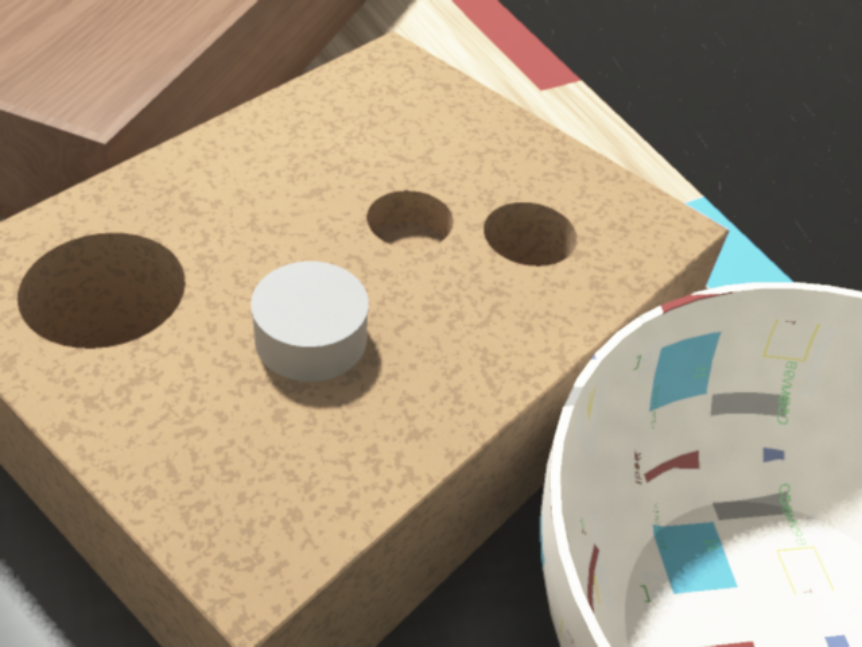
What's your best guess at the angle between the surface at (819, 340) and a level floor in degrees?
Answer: approx. 82 degrees
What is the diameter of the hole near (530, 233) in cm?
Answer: approx. 2.6 cm
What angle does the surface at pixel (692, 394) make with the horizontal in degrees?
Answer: approx. 62 degrees
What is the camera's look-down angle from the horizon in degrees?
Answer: approx. 48 degrees
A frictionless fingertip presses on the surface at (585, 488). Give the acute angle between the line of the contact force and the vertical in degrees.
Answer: approx. 59 degrees
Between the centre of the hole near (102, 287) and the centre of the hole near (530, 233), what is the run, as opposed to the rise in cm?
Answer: approx. 11.1 cm
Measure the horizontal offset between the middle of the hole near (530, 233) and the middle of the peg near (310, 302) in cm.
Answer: approx. 6.9 cm
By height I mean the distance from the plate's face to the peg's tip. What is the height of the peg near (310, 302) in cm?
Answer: approx. 1.2 cm
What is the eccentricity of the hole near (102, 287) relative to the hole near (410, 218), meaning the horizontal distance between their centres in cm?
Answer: approx. 8.1 cm
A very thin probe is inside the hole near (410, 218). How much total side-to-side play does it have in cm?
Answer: approx. 2.4 cm
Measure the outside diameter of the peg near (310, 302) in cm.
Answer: approx. 2.6 cm
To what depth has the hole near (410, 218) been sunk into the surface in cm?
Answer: approx. 1.2 cm
